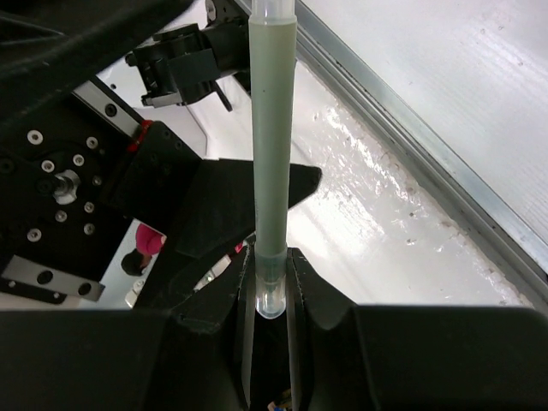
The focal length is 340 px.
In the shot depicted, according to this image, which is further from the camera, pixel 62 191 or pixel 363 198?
pixel 363 198

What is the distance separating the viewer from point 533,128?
0.709ft

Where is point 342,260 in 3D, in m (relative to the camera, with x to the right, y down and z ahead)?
(0.107, 0.086, 0.510)

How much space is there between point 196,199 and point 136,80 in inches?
11.10

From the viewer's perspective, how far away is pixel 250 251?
13.0cm

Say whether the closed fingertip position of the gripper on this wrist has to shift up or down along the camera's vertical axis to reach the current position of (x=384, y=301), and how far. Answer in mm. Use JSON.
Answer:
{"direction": "down", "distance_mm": 113}

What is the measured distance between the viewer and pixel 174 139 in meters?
0.178

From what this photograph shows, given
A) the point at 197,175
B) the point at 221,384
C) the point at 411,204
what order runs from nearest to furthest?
the point at 221,384 < the point at 197,175 < the point at 411,204

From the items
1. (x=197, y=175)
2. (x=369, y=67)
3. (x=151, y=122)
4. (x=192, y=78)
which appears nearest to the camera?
(x=151, y=122)

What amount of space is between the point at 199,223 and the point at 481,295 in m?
0.283

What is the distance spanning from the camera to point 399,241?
37.8 centimetres

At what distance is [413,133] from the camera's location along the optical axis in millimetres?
306

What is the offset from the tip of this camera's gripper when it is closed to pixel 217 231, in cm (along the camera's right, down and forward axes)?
(-2.6, -0.7, 1.5)

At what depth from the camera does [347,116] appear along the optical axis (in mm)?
358

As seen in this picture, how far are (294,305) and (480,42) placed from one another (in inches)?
9.11

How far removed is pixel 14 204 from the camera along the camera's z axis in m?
0.123

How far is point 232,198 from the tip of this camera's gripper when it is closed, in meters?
0.037

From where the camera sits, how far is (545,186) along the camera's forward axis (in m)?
0.226

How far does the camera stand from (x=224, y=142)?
703mm

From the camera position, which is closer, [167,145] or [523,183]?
[167,145]

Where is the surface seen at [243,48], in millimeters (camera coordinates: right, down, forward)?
(-35, -199, 430)

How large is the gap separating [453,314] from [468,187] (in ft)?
0.971

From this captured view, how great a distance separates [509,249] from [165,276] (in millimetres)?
280

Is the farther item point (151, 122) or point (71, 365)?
point (151, 122)

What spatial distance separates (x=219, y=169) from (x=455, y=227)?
0.765 ft

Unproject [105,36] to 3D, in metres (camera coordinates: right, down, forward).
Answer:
(-0.039, -0.040, 0.079)

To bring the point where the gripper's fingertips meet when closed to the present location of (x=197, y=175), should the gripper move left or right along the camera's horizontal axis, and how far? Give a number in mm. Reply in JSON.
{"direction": "left", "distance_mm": 42}
